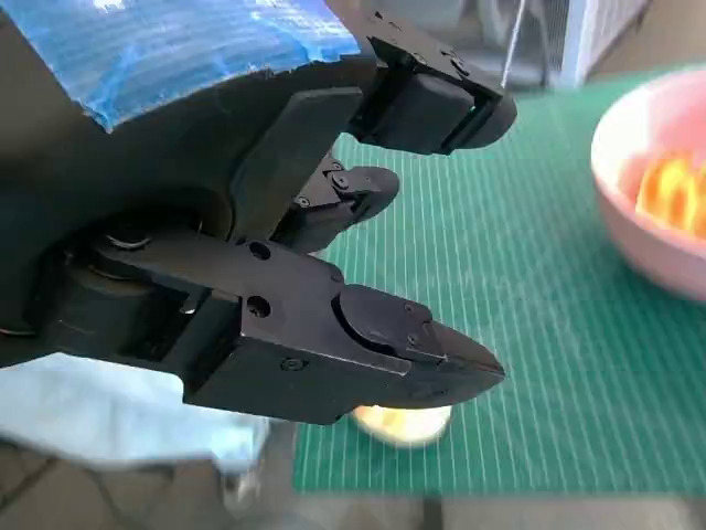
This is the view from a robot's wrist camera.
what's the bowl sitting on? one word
Mat

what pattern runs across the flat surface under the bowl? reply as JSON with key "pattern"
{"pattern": "parallel lines"}

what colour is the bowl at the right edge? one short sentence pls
The bowl is pink.

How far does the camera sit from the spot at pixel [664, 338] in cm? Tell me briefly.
30.4 cm, roughly.

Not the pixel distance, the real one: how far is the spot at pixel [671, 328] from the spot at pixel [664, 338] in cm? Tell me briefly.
~1.0 cm

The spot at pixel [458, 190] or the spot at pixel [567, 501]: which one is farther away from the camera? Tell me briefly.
the spot at pixel [458, 190]

